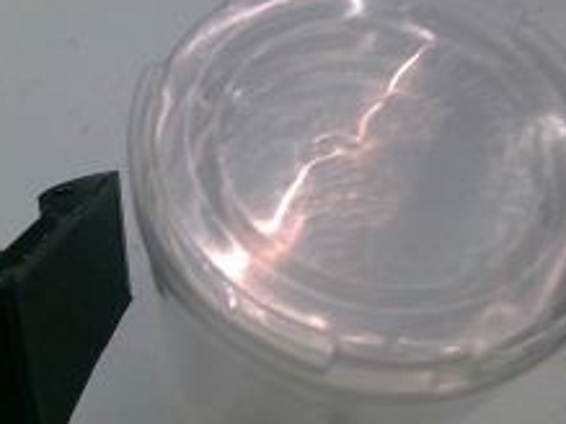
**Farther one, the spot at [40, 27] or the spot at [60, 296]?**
the spot at [40, 27]

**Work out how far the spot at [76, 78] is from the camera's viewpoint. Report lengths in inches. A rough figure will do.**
11 inches

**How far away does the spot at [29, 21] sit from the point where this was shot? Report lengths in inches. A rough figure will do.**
12 inches

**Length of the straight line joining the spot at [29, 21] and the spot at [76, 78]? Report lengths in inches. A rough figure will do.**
2 inches

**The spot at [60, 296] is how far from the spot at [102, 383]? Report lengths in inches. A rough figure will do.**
6 inches

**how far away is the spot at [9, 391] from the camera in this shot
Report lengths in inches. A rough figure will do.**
3 inches

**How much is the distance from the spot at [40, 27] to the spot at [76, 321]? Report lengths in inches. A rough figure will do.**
11 inches

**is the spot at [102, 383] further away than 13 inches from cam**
no

